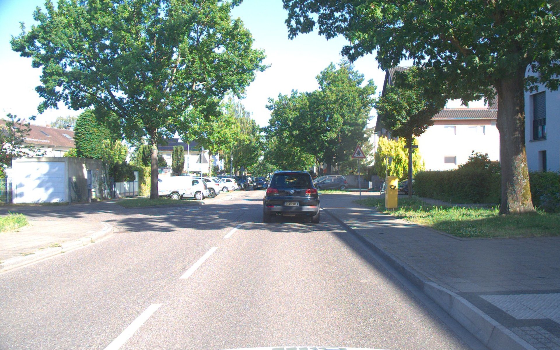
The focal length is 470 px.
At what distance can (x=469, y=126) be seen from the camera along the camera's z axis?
47015mm

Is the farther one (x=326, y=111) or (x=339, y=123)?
(x=326, y=111)

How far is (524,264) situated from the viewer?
6992 millimetres

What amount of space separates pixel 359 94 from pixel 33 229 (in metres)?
48.0

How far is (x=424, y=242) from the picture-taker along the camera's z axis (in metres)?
9.68

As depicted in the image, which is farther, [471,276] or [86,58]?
[86,58]

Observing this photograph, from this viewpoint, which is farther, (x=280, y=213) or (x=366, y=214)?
(x=366, y=214)

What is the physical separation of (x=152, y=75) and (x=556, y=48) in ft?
62.8

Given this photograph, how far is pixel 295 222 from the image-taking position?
49.0 feet

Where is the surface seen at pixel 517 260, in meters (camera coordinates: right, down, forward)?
(3.60, 1.30, 7.27)

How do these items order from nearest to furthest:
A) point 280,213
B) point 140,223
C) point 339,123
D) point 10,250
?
point 10,250 < point 280,213 < point 140,223 < point 339,123

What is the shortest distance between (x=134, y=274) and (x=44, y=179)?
20.7m

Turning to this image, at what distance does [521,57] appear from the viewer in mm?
13154

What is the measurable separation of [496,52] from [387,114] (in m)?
11.2

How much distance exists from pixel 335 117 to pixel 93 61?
29678 mm

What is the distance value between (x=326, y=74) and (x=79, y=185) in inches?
1411

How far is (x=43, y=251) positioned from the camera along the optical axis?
29.9 feet

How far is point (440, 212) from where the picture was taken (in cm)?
1585

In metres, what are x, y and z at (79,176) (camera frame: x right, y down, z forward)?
(-11.64, 0.24, 26.74)

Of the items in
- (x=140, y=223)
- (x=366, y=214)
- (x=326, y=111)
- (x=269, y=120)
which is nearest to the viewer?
(x=140, y=223)

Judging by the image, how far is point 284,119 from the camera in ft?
194

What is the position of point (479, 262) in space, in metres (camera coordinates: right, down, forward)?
(3.02, 1.33, 7.27)

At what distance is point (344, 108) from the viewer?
50.7 meters
